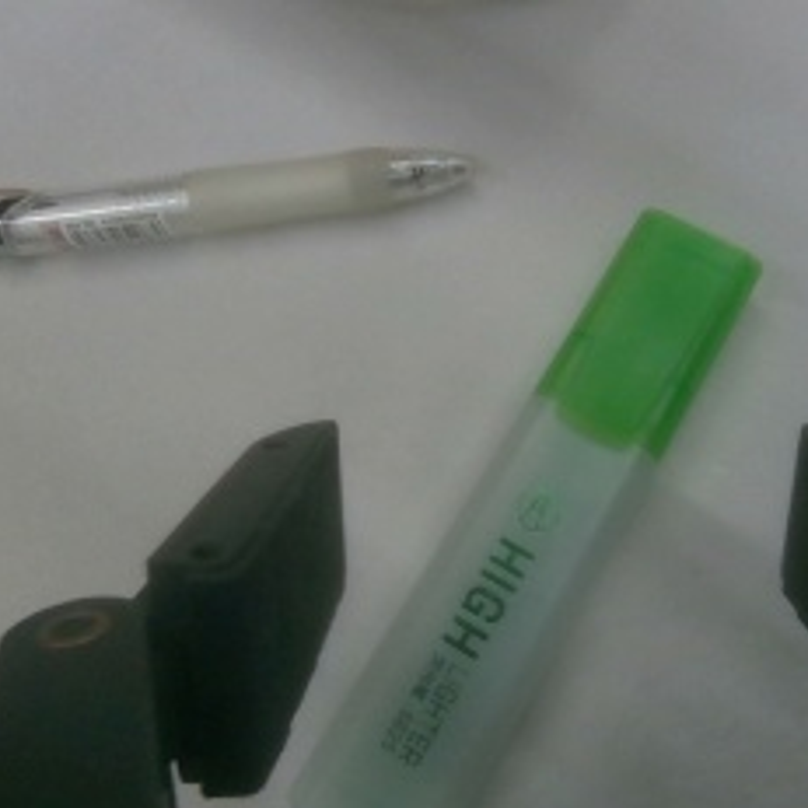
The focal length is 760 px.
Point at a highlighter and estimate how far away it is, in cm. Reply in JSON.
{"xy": [407, 757], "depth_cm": 11.1}
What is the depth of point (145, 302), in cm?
14.8
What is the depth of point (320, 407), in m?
0.140
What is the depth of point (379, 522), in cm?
13.4
